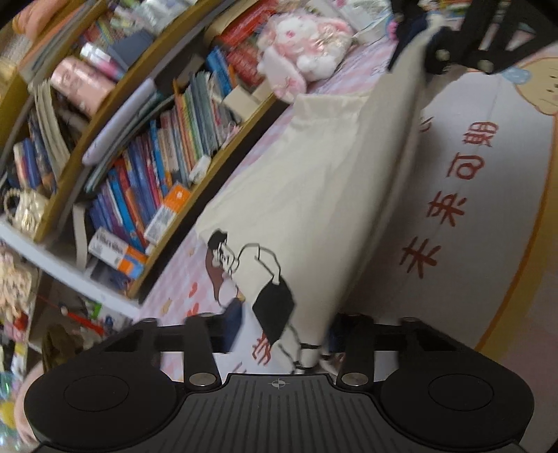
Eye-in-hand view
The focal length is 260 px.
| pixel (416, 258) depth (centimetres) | 14.1 |
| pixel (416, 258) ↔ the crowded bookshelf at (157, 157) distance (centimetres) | 58.1 |
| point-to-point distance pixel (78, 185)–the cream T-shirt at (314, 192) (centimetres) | 63.2 |
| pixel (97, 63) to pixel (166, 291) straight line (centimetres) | 52.2 |
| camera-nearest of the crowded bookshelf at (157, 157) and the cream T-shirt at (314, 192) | cream T-shirt |
